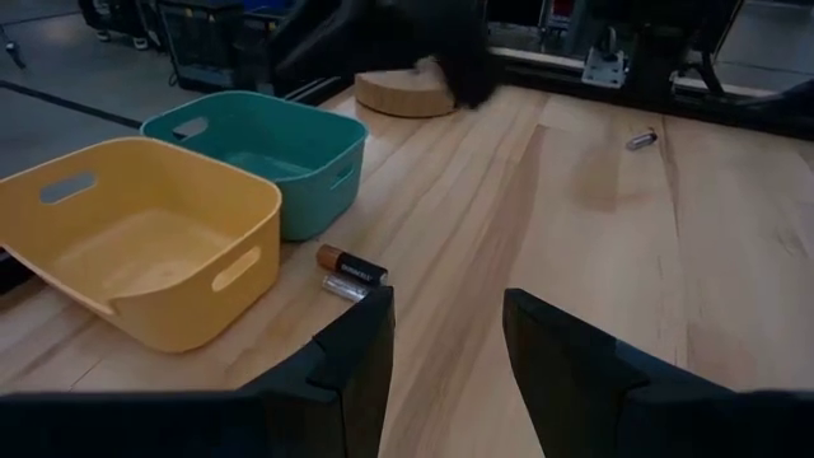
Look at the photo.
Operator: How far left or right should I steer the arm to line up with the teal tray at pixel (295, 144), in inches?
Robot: 4.4 in left.
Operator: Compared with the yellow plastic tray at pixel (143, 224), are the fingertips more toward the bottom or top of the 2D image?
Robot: Bottom.
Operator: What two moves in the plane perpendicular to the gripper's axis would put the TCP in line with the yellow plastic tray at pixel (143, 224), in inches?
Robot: 8.1 in left, 1.6 in down.
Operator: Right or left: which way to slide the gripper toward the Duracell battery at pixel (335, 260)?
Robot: Left.
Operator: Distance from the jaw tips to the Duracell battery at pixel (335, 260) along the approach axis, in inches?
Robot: Around 6.0 in.
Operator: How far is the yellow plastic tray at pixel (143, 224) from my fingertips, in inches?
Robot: Around 11.0 in.
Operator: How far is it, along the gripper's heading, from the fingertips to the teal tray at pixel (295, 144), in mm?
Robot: Around 267 mm.
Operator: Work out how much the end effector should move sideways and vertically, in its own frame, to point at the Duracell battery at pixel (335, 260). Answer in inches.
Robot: 2.4 in left, 2.1 in down.
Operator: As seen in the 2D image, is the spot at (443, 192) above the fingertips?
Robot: Yes.
